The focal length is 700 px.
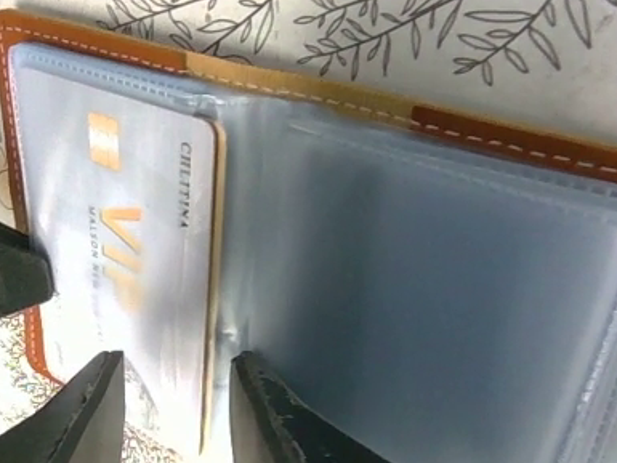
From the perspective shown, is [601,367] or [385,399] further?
[385,399]

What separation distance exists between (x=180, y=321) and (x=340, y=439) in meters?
0.06

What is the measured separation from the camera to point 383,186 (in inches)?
4.50

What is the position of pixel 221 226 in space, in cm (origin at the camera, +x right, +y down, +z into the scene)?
(-1.7, -0.1, 13.3)

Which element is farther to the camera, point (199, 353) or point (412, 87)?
point (199, 353)

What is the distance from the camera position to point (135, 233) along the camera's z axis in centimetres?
14.5

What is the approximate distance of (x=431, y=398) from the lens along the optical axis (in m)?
0.12

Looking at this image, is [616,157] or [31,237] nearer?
[616,157]

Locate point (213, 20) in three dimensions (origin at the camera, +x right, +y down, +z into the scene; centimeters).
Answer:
(-1.8, -4.0, 13.3)

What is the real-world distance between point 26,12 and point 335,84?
3.20 inches

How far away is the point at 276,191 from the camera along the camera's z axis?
0.13 meters

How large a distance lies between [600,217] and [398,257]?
0.03m

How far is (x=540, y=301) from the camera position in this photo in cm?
10.6

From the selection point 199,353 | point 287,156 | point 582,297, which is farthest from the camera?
point 199,353

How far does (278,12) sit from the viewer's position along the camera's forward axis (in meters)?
0.13

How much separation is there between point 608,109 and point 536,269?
0.02m

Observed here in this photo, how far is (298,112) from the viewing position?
0.404 ft

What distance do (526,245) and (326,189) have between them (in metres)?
0.03

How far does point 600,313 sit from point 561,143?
0.03 meters

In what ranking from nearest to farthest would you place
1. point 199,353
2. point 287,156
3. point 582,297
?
point 582,297 → point 287,156 → point 199,353

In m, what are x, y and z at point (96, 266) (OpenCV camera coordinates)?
(-0.049, 0.008, 0.155)

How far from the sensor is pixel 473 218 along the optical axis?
108 millimetres

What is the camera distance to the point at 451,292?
113 mm
